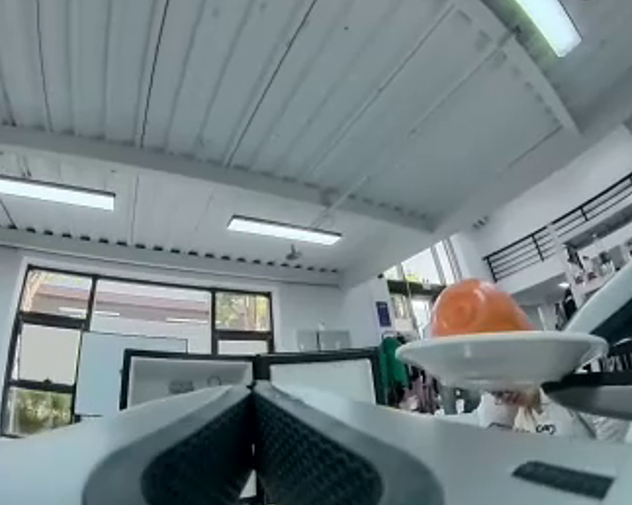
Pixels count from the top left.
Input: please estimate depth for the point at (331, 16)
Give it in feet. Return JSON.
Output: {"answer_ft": 4.7}
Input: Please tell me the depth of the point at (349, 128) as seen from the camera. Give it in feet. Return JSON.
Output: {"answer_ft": 7.4}
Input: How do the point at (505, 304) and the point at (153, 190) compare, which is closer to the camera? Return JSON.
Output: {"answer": "point at (505, 304)"}
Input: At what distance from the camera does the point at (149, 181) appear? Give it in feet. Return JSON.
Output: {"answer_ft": 7.6}
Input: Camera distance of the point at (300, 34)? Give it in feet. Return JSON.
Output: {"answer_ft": 4.9}
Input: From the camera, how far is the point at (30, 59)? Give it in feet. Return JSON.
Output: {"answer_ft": 3.5}
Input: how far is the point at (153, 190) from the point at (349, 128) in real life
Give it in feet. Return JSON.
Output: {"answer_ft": 6.1}
